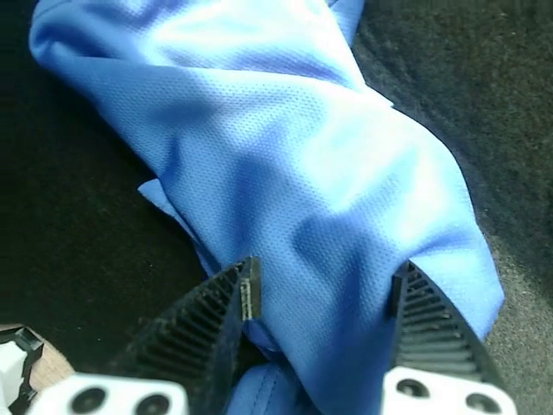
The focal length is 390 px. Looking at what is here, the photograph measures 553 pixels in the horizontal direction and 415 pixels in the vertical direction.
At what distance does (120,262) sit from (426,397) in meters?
0.168

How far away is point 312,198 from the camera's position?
0.140 meters

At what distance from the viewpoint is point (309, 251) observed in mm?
141

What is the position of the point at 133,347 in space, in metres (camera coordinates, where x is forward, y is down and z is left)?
(0.088, 0.032, 0.031)

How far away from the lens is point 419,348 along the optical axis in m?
0.087

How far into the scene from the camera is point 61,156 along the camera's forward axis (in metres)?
0.192

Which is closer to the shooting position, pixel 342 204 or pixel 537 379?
pixel 342 204

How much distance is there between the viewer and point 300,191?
0.141m

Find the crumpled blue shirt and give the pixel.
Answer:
[284,156]

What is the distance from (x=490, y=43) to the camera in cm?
16.8

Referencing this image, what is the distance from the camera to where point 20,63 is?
0.184m

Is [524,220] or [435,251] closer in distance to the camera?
[435,251]

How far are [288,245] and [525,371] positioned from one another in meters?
0.139

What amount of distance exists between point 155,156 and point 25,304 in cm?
12.1

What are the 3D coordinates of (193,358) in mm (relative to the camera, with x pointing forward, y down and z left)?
(88, 35, 17)

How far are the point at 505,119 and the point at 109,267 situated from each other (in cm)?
20.1

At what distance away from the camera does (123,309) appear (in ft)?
0.684

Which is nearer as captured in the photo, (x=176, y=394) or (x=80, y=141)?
(x=176, y=394)
